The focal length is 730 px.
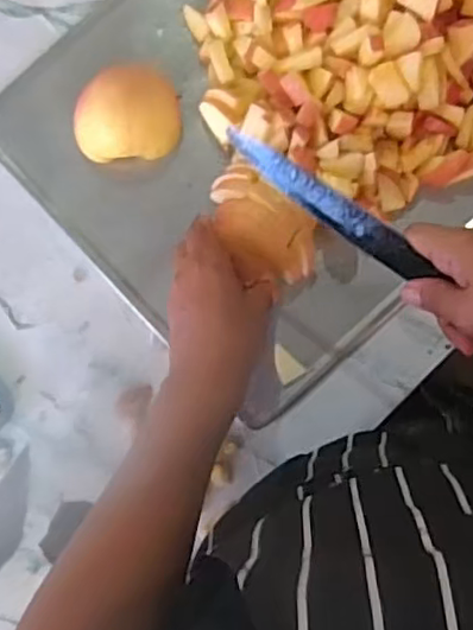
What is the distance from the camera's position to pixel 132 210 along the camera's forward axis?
576mm

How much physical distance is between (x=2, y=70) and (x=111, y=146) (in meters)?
0.117

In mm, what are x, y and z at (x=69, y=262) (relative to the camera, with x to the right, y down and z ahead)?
(-132, -41, 578)

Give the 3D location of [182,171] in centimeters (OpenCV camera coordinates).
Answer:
(-4.2, -11.3, 57.5)

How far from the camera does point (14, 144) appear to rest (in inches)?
23.06

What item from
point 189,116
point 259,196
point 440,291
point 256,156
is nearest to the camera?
point 440,291

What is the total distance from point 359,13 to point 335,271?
0.615 ft

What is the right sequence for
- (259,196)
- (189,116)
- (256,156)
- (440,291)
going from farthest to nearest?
1. (189,116)
2. (259,196)
3. (256,156)
4. (440,291)

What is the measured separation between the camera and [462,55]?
0.530 meters

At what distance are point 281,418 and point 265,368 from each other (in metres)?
0.040

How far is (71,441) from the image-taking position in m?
0.565

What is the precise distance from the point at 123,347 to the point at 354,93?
25.5 cm

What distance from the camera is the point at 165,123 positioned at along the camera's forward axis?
56.8 centimetres

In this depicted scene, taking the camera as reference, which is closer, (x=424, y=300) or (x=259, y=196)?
(x=424, y=300)

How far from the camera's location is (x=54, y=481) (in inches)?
22.12

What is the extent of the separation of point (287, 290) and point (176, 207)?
4.33 inches

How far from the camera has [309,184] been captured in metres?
0.471

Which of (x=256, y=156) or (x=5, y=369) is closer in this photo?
(x=256, y=156)

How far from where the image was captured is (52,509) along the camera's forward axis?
1.829ft

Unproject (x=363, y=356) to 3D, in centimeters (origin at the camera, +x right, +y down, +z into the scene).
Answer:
(9.8, 3.2, 55.9)

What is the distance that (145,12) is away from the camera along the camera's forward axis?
1.928 feet

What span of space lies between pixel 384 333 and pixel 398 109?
0.166 metres

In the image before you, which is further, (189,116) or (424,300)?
(189,116)
